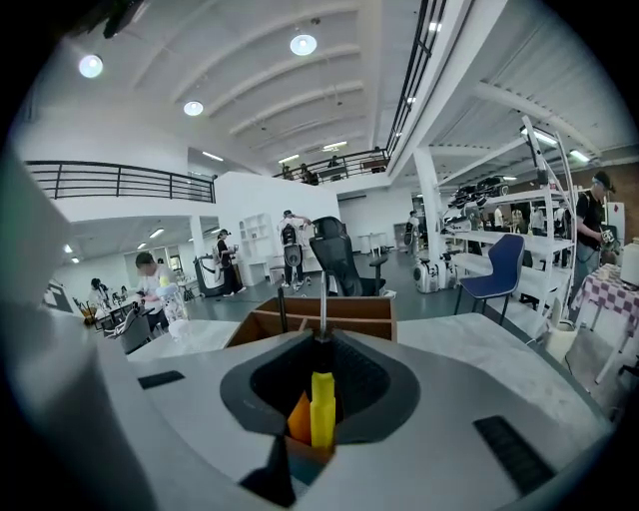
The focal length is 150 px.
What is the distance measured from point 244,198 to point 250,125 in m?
3.062

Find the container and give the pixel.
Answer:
[334, 317]

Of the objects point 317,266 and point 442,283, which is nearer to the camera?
point 442,283

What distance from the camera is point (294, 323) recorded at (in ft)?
0.568

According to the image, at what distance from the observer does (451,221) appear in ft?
6.535

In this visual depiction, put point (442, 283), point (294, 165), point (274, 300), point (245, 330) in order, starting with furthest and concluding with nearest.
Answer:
point (294, 165), point (442, 283), point (274, 300), point (245, 330)

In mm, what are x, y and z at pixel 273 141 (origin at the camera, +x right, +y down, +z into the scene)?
(-1896, -4368, 4724)

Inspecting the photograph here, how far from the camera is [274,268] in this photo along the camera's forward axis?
3.603m

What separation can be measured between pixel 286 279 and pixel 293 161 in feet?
14.971

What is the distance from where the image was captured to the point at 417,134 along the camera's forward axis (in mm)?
1950

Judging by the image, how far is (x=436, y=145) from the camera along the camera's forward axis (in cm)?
239.9

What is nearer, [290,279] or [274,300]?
[274,300]

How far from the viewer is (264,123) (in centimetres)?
405.8

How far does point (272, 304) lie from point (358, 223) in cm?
523.7

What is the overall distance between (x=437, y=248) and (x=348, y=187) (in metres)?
3.391

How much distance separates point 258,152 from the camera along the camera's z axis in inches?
201.22

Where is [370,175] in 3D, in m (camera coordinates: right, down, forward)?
(1.578, -2.704, 4.519)

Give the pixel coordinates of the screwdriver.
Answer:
(322, 411)

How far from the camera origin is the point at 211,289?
125.17 inches
